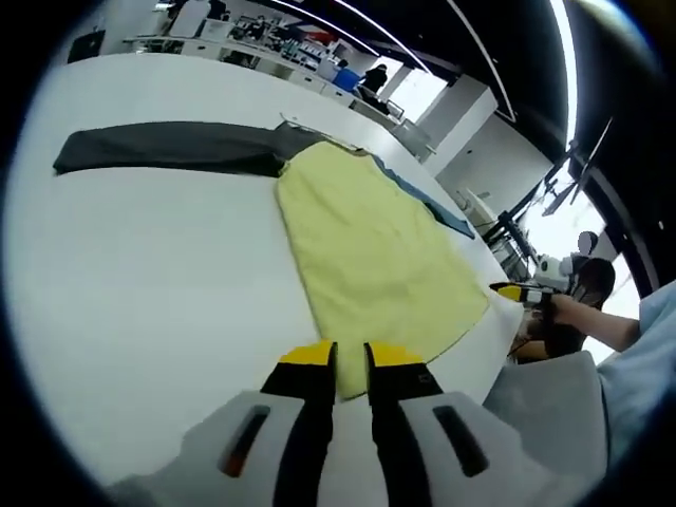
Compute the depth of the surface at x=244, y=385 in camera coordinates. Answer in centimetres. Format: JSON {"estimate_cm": 10.2}
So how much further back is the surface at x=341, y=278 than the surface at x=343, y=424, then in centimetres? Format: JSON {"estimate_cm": 8.8}
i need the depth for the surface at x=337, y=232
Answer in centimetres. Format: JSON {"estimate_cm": 24.2}
